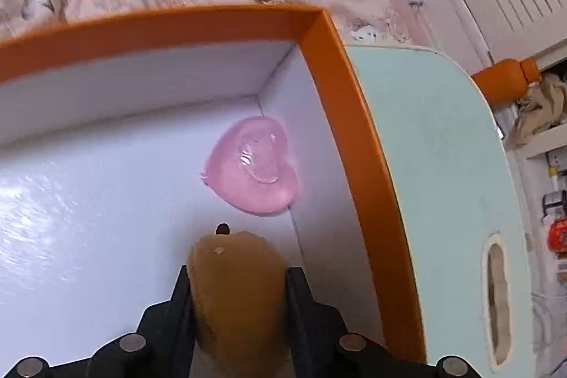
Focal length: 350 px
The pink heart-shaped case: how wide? 3.9 cm
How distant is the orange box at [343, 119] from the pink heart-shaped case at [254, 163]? 4.7 cm
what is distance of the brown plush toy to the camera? 10.2 cm
